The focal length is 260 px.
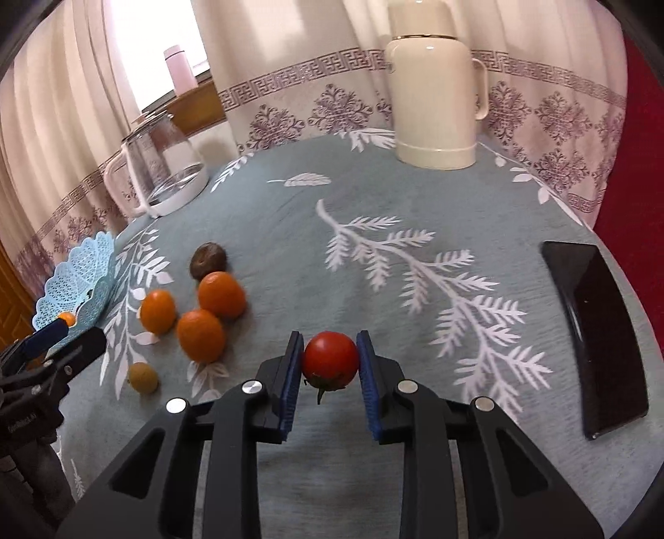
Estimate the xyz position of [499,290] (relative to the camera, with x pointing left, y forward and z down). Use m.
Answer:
(-0.123, 0.155, 0.012)

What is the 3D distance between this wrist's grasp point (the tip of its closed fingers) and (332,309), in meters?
0.050

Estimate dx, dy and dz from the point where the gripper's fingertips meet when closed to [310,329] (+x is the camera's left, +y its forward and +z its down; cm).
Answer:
(1.4, 4.2, 0.2)

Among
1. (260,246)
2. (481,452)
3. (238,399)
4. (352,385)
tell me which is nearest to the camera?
(481,452)

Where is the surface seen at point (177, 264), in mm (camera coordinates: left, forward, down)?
(185, 272, -11)

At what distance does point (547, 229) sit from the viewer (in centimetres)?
17.9

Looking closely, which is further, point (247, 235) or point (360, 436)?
point (247, 235)

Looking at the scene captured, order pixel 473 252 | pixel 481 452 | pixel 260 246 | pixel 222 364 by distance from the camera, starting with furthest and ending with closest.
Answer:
1. pixel 260 246
2. pixel 473 252
3. pixel 222 364
4. pixel 481 452

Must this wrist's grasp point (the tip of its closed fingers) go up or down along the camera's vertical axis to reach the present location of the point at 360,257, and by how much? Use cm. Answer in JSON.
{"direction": "up", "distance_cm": 4.9}

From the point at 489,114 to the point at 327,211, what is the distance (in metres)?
0.468

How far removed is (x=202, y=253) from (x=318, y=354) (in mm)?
185

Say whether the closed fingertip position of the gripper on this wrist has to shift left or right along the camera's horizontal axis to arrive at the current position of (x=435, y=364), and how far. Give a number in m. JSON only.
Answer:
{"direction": "right", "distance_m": 0.060}

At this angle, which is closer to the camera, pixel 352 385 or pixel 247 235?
pixel 352 385

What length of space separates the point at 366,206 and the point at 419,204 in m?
0.055

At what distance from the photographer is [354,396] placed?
13.2 centimetres

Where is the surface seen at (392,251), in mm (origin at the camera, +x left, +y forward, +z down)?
(-51, 204, -18)

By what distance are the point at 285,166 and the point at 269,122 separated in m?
0.211

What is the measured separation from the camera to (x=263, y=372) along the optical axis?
0.284ft

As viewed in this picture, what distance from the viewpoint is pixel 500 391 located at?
109mm

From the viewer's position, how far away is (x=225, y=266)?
0.790 feet

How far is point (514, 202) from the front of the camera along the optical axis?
21.6 centimetres

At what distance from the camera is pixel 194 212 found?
1.191 feet

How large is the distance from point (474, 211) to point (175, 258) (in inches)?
13.65

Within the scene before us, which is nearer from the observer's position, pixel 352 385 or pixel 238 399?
pixel 238 399

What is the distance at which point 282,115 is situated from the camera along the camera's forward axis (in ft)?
1.619

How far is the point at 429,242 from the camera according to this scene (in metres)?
0.204

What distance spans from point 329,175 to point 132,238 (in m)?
0.382
